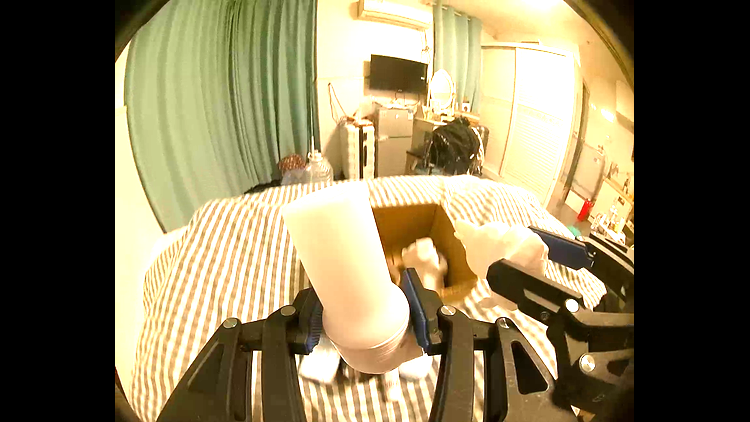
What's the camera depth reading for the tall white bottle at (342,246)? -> 0.07 metres.
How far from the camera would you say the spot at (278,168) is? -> 2.01 metres.
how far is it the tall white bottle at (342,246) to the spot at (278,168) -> 2.26 metres.
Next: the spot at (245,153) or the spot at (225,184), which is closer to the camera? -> The spot at (225,184).
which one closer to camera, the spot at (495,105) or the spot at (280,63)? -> The spot at (280,63).
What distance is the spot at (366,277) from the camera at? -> 0.07 metres.
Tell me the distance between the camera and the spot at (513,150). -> 1.91 metres.
